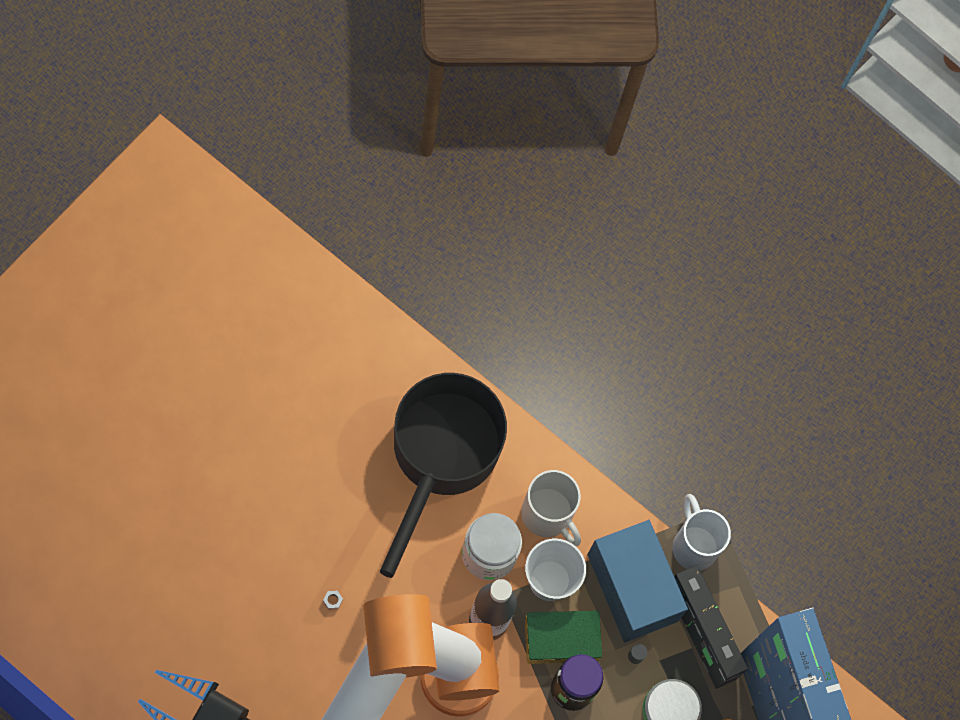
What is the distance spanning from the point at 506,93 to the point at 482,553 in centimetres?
152.9

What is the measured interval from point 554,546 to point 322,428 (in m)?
0.41

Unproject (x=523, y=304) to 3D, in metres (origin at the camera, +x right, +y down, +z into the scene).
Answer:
(0.087, -0.111, 4.366)

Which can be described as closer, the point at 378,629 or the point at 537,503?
the point at 378,629

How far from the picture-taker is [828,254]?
14.593 feet

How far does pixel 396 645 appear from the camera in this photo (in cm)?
284.0

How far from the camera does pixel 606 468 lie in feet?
14.03

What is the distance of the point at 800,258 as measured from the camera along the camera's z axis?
444.1cm

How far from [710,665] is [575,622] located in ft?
0.69

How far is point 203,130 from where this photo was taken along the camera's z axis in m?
4.43

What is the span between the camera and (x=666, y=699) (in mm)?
3246

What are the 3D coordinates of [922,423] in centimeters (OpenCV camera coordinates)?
(88.0, 12.6, 435.2)

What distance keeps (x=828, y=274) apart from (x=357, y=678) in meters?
1.87

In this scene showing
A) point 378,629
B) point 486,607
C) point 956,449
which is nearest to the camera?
point 378,629

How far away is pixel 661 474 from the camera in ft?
14.04

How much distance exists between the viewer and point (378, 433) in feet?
11.07

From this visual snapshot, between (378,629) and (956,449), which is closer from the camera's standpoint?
(378,629)
